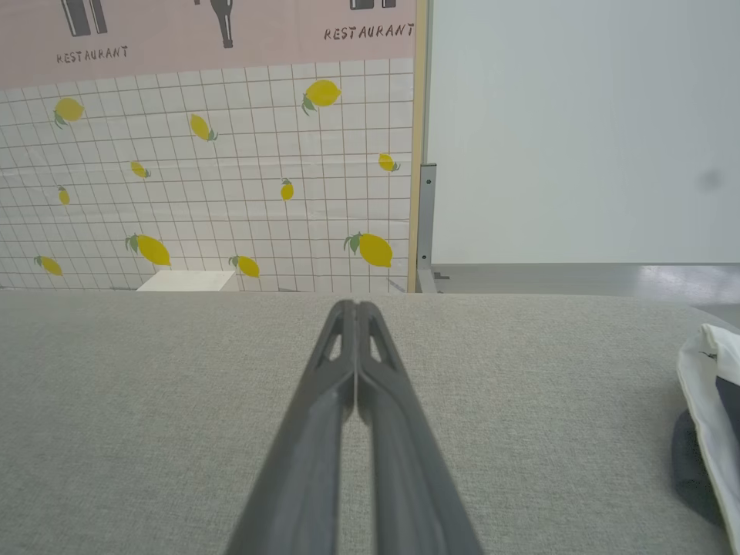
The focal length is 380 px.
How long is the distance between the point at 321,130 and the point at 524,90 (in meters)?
0.472

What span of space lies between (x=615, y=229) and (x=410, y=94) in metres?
0.658

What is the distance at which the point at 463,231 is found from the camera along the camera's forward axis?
103.7 cm

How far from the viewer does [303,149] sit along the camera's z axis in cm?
79.6

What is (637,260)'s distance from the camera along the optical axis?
104.8 cm

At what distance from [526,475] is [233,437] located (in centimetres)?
18.4

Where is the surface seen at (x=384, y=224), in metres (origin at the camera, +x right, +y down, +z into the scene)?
(0.032, -0.119, 0.861)

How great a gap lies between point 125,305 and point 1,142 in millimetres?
810

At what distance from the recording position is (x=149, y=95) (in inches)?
29.75

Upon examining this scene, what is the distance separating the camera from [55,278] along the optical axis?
0.989m

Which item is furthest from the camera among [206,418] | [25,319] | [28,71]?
[28,71]

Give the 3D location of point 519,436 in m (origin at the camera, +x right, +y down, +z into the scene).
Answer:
(0.098, 0.104, 0.255)

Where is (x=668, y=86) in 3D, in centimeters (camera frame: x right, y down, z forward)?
(65.6, -42.0, 85.3)

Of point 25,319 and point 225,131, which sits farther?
point 225,131

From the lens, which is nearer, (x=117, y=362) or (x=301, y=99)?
(x=117, y=362)

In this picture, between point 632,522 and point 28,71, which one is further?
point 28,71

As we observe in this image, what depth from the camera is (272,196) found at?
0.848m

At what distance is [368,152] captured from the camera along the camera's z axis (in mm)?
789

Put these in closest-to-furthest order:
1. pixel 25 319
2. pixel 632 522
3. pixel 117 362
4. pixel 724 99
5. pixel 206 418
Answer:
1. pixel 632 522
2. pixel 206 418
3. pixel 117 362
4. pixel 25 319
5. pixel 724 99

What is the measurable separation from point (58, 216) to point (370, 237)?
0.804 meters

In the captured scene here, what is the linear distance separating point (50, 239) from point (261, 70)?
73.7cm

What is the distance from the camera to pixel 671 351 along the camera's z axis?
345mm

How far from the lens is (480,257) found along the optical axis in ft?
3.511
